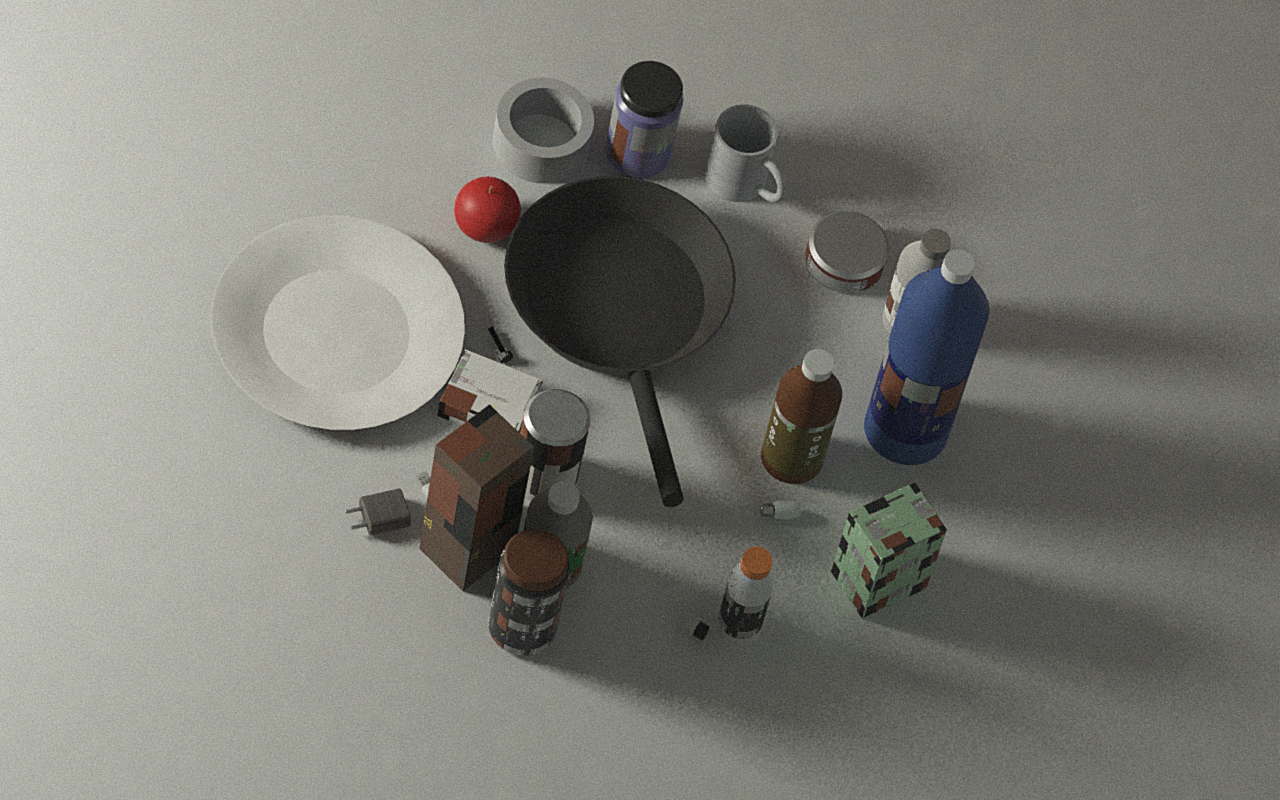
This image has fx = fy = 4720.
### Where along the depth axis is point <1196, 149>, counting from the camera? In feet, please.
16.7 feet.

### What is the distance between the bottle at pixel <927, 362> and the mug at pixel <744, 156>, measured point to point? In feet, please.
1.2 feet.

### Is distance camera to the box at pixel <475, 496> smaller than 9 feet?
No.

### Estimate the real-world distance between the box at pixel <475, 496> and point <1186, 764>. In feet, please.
2.5 feet.

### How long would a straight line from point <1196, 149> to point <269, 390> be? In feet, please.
3.5 feet.

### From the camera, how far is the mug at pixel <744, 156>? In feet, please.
16.1 feet.

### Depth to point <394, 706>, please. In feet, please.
15.1 feet.

